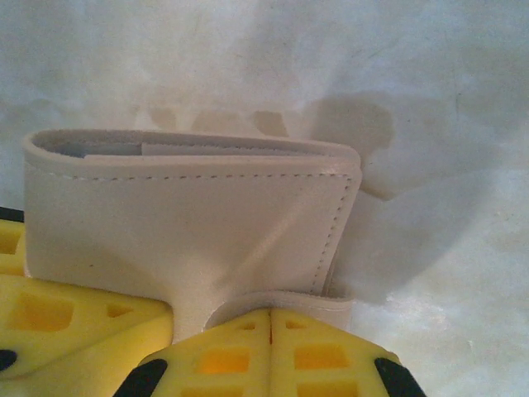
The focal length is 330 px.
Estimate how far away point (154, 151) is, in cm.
7.8
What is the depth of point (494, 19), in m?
0.075
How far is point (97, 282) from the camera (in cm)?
7.4
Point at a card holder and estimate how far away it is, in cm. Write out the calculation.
Position in the image: (217, 227)
Opposite edges: (27, 228), (336, 245)
Size in pixels = √((336 − 27)² + (245 − 228)²) = 309 px
Actual size ≈ 7.2 cm
Distance = focal length × actual size ÷ size in pixels = 330 × 7.2 ÷ 309 = 7.7 cm
